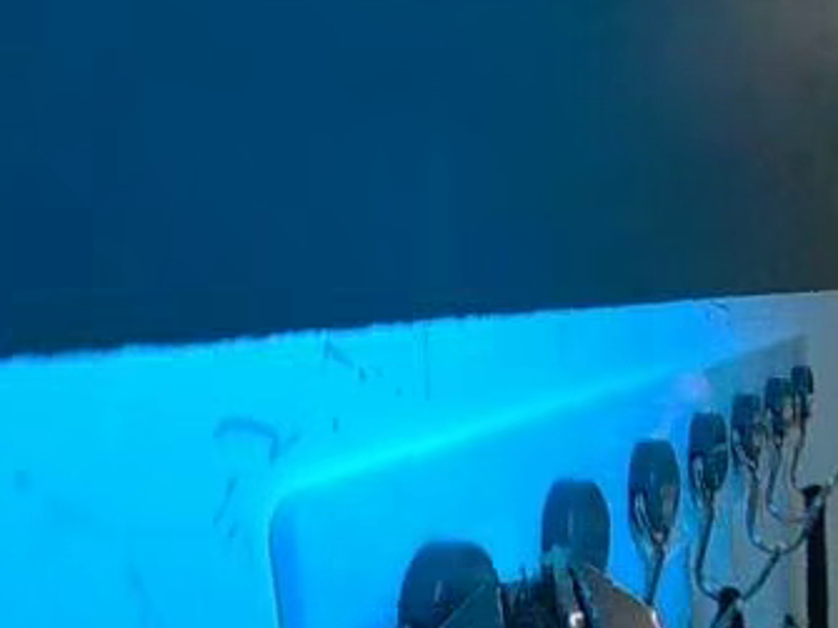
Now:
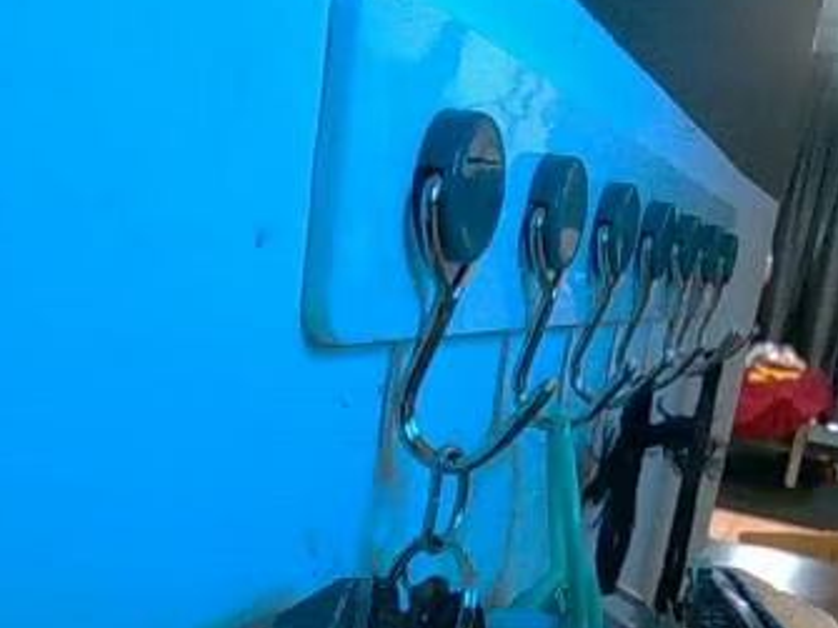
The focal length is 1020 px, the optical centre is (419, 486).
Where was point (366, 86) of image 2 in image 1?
[325, 598]
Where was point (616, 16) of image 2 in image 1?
[608, 282]
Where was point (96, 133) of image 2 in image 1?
out of view
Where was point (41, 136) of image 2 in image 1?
out of view
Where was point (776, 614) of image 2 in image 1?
on the gripper
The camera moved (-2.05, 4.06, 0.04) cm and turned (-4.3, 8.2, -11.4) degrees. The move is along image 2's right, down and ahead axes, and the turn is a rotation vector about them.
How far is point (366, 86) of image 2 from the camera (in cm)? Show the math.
Match in image 1: (325, 598)
Lens distortion: small
Without the rotation = (325, 598) rotated by (4.3, -8.2, 11.4) degrees = (163, 487)
Disparity in y = 487 - 86 = 401 px
Pixels from centre = 487 - 486 = 1 px
Depth = (focal length × move down - pixels from centre × move ahead) / disparity = (1020 × 4.06 - 1 × 0.04) / 401 = (4141.2 - 0.04) / 401 = 4141.16 / 401 = 10.3 cm
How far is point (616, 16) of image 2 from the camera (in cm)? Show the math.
Match in image 1: (608, 282)
Lens distortion: small
Without the rotation = (608, 282) rotated by (4.3, -8.2, 11.4) degrees = (507, 233)
Disparity in y = 233 - 16 = 217 px
Pixels from centre = 233 - 486 = -253 px
Depth = (focal length × move down - pixels from centre × move ahead) / disparity = (1020 × 4.06 - (-253) × 0.04) / 217 = (4141.2 - (-10.12)) / 217 = 4151.32 / 217 = 19.1 cm
